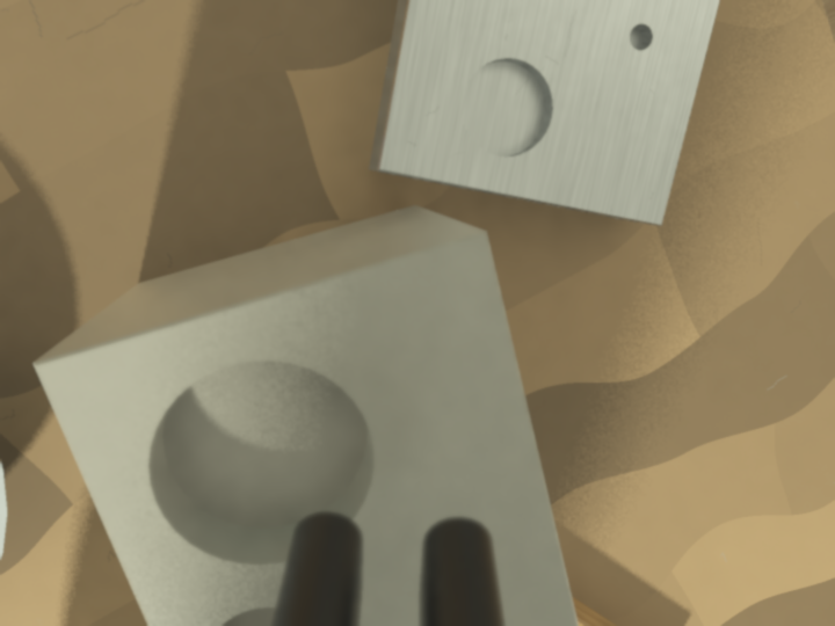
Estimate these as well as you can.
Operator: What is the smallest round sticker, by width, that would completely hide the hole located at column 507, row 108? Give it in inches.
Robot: About 0.9 inches.
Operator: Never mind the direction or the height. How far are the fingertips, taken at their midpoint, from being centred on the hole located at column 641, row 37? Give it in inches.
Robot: About 4.5 inches.
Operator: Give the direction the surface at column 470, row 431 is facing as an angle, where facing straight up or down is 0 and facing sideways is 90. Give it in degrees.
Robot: About 0 degrees.
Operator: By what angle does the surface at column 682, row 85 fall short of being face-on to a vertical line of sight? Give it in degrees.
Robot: About 0 degrees.
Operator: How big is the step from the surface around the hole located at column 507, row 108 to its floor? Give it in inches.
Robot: About 0.2 inches.
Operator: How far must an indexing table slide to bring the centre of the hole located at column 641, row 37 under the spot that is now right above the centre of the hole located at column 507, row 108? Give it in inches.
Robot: About 1.5 inches.
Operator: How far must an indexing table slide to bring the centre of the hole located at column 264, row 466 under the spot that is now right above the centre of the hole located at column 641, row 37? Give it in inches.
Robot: About 4.9 inches.
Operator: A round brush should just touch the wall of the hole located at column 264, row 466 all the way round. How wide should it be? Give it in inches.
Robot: About 1.5 inches.
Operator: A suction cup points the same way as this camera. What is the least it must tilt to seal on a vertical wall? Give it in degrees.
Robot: About 74 degrees.
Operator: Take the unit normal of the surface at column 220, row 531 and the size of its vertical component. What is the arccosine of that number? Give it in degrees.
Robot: About 90 degrees.
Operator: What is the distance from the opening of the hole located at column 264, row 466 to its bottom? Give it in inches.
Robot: About 0.5 inches.
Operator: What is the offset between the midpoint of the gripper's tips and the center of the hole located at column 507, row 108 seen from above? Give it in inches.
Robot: About 3.2 inches.
